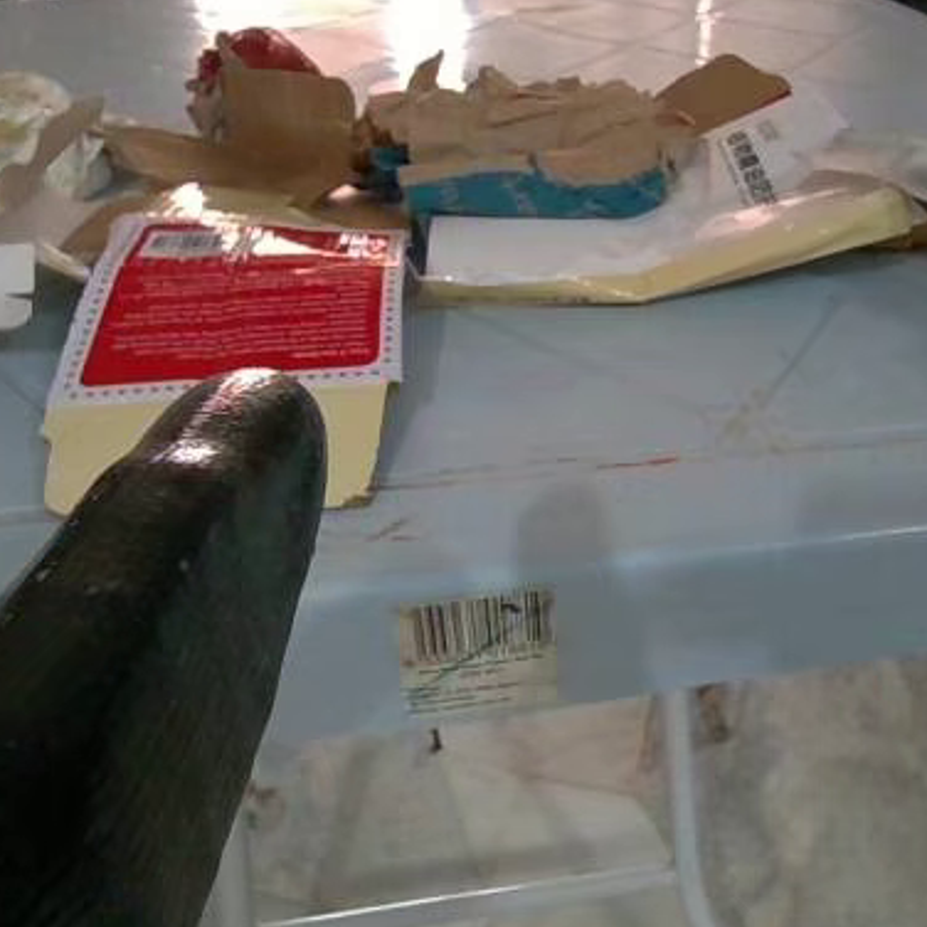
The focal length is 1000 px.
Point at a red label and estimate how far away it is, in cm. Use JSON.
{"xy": [203, 302], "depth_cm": 26.9}
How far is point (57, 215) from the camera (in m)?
0.35
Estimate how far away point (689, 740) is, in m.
0.75
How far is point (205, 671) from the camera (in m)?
0.07
